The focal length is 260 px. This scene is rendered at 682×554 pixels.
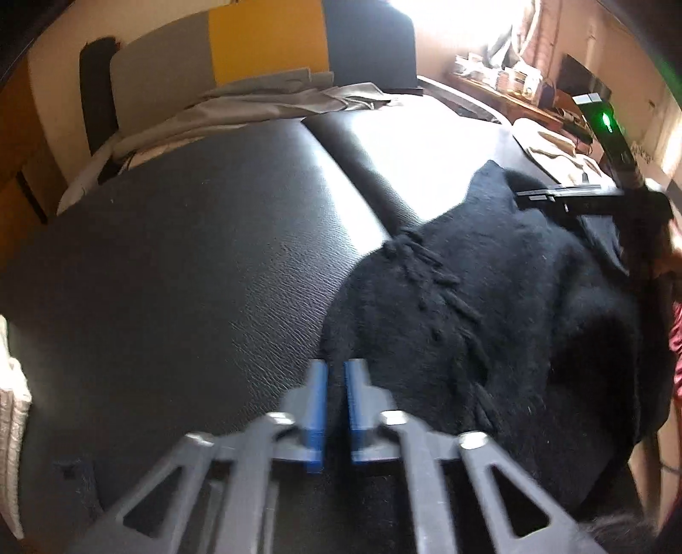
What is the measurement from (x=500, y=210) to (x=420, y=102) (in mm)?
733

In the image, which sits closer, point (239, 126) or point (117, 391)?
point (117, 391)

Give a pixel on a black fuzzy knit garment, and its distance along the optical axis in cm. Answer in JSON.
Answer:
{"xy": [490, 307], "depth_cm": 13.6}

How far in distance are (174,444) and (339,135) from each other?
35.3 cm

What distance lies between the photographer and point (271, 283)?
163 mm

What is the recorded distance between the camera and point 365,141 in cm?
28.2

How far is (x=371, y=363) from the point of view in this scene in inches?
5.10

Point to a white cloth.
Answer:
(13, 384)

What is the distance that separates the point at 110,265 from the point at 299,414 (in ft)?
0.759

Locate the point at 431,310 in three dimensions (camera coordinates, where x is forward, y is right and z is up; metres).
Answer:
(0.140, 0.054, -0.008)

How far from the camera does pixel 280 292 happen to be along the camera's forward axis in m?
0.159

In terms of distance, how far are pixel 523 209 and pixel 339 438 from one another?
0.258 m

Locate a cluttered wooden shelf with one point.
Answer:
[512, 85]

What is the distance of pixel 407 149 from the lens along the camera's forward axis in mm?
274

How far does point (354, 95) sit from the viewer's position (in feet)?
1.913

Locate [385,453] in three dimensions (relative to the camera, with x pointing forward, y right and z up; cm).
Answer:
(6.6, 1.5, -4.6)

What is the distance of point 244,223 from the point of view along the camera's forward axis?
0.638 feet

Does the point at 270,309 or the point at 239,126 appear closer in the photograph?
the point at 270,309

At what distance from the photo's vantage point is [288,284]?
0.533 ft

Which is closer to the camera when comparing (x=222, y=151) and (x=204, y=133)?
(x=222, y=151)
